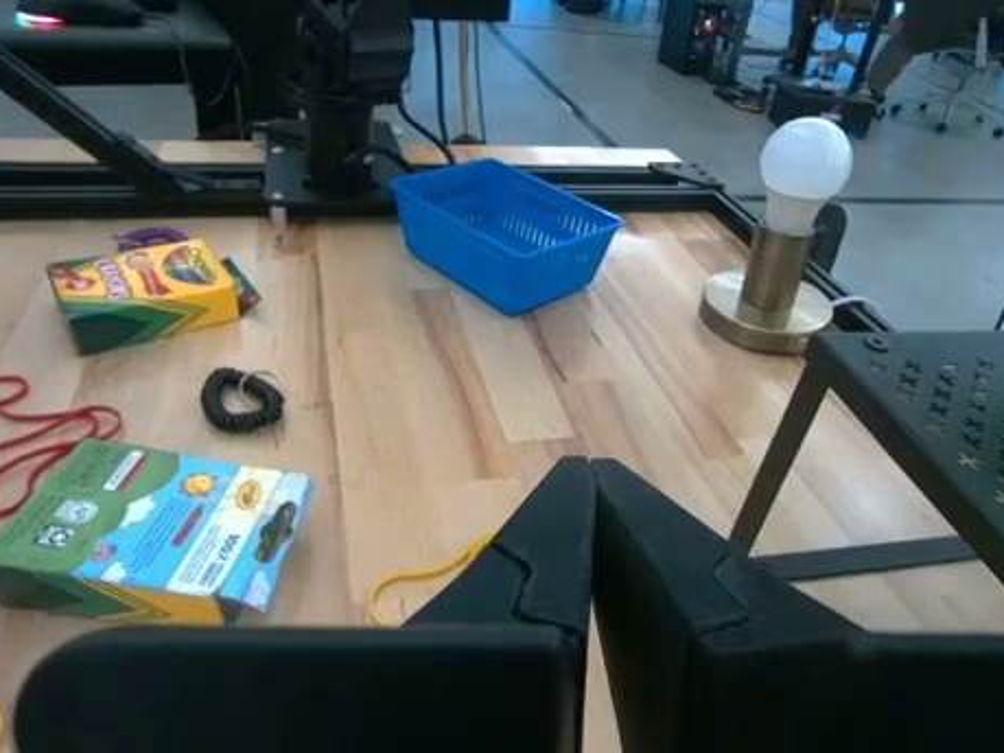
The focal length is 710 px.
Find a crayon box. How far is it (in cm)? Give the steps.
Pixel: (149, 533)
Edge pixels: (11, 517), (286, 553)
Size in pixels = √((286 − 11)² + (553 − 517)²) = 277 px
Actual size ≈ 11.3 cm
Depth = focal length × actual size ÷ size in pixels = 710 × 11.3 ÷ 277 = 29.0 cm
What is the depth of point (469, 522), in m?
0.35
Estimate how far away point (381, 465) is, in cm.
37.7
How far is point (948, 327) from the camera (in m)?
2.37
